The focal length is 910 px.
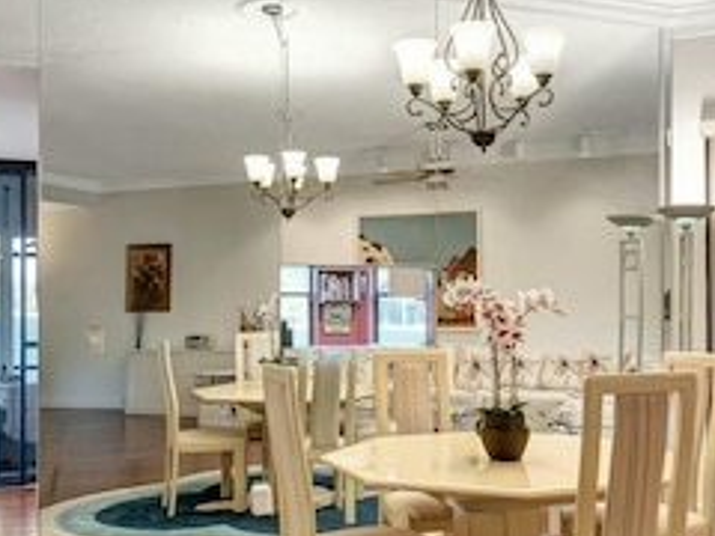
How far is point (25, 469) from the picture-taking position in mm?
6327

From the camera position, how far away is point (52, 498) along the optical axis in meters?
4.21

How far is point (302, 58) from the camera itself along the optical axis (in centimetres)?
478

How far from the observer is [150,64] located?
4625 millimetres

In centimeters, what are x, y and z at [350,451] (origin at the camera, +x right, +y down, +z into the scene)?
(-2, 64, 312)

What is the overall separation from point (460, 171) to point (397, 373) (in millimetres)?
1701

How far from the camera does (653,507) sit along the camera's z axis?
2318 millimetres

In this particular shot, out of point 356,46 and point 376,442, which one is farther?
point 356,46

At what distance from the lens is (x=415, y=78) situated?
321 centimetres

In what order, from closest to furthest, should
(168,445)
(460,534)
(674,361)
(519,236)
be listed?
(460,534) < (674,361) < (168,445) < (519,236)

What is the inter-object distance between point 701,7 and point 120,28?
312 cm

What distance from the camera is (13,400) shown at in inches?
251

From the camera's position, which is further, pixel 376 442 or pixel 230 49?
pixel 230 49

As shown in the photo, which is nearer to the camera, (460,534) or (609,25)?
(460,534)

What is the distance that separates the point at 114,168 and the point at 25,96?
27.1 inches

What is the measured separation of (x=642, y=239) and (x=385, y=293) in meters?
1.58

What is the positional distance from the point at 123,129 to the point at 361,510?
2.40 m

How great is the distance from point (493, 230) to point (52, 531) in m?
2.91

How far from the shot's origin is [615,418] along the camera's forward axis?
226 centimetres

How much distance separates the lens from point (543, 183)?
549cm

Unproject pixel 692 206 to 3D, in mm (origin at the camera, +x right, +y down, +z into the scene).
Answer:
(1752, -308, 4726)

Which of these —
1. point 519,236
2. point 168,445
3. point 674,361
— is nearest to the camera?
point 674,361

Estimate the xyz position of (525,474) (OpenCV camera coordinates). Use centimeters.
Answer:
(51, 63, 268)
